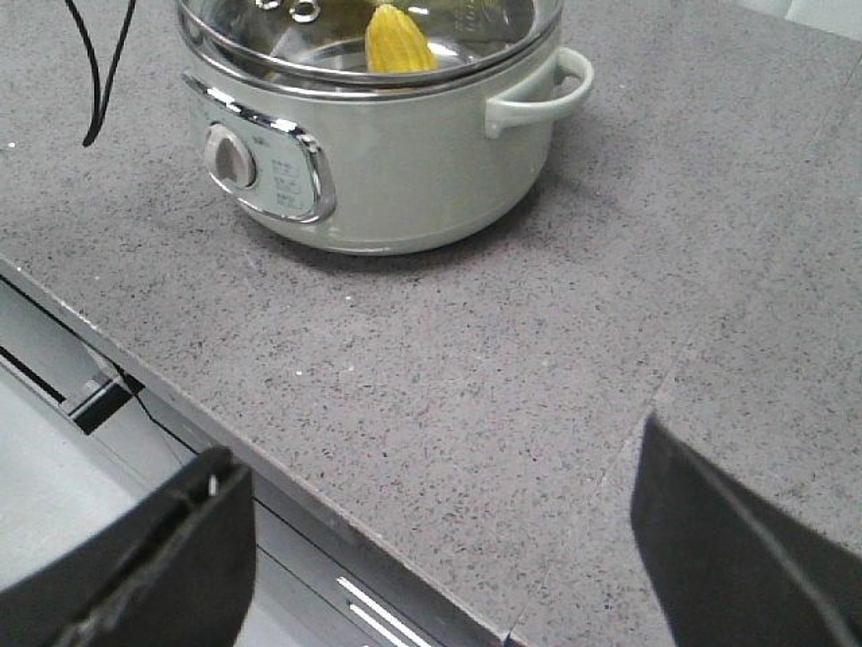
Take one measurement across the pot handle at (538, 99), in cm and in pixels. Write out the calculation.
Real span ~ 7.2 cm
Edges: (488, 137), (590, 62)
Apparent span = sqrt((590 - 488)**2 + (137 - 62)**2) = 127 px
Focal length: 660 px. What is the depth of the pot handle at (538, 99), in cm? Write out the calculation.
Depth = focal length * real span / apparent span = 660 * 7.2 / 127 = 37.4 cm
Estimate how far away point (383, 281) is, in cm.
44.0
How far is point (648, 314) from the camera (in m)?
0.420
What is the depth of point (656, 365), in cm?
39.5
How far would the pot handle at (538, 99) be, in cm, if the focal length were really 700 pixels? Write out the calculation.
Depth = focal length * real span / apparent span = 700 * 7.2 / 127 = 39.7 cm
